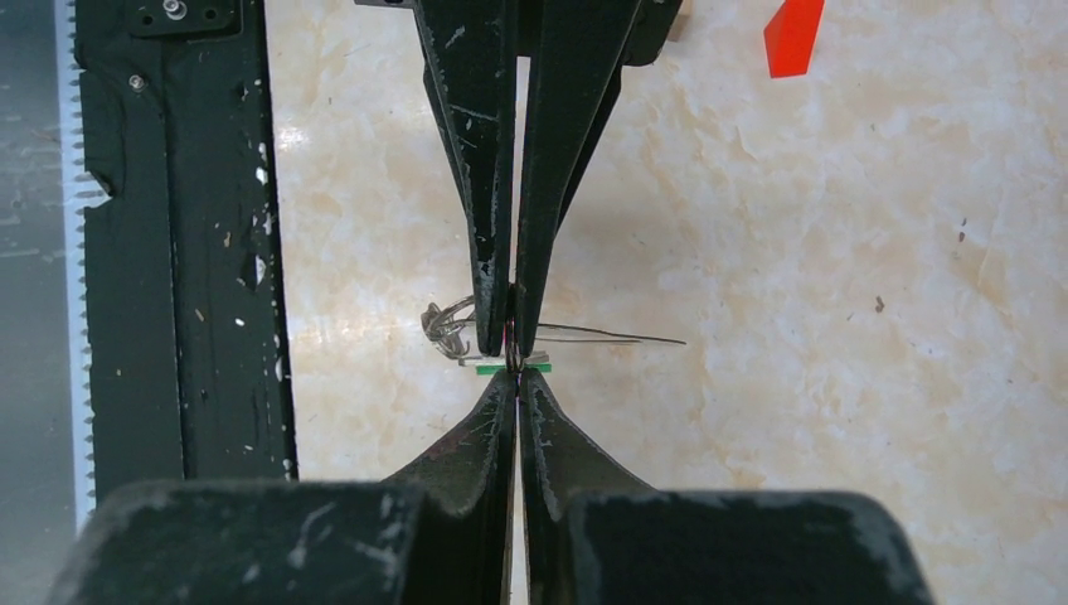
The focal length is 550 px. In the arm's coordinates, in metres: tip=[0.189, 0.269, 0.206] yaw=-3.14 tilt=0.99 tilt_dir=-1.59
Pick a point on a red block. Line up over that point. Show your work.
Red block: at (791, 28)
Where the gripper would land: (511, 376)
Error right in the picture ≈ 0.175 m
Error up in the picture ≈ 0.221 m
Picture right, in the arm's axes = (cos(yaw), sin(yaw)) = (cos(-3.14), sin(-3.14)) = (-1.000, -0.002)
Picture up, in the arm's axes = (-sin(yaw), cos(yaw)) = (0.002, -1.000)
Move = error right × picture right + error up × picture up = 0.175 × (-1.000, -0.002) + 0.221 × (0.002, -1.000) = (-0.175, -0.221) m
Target = tip + move = (0.189, 0.269) + (-0.175, -0.221) = (0.014, 0.048) m
Distance to move = √((-0.175)² + (-0.221)²) = 0.282 m
Lined up already (within 0.02 m)? 0.282 ≥ 0.02, so no
